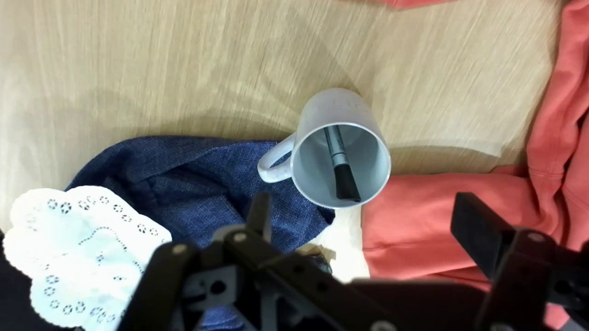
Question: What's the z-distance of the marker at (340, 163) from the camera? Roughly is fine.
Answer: Approx. 35 cm

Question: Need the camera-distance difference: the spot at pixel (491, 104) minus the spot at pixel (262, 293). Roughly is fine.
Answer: Approx. 30 cm

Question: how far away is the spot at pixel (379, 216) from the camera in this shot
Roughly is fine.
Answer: Approx. 44 cm

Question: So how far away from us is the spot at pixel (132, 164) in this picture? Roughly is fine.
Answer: Approx. 42 cm

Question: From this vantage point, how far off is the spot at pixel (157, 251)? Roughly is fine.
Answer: Approx. 11 cm

